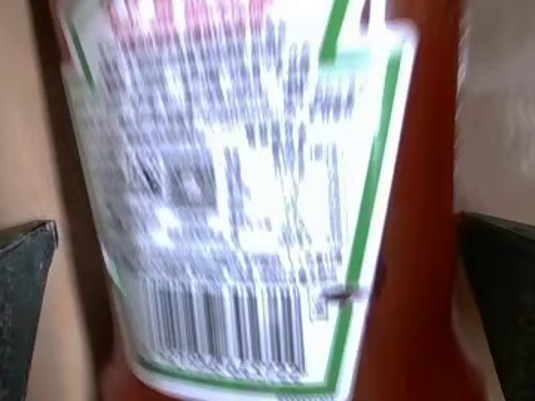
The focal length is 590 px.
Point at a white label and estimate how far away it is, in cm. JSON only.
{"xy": [238, 106], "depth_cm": 7.0}
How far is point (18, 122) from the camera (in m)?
0.099
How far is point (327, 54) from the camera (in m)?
0.073
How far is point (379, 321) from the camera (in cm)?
8.0
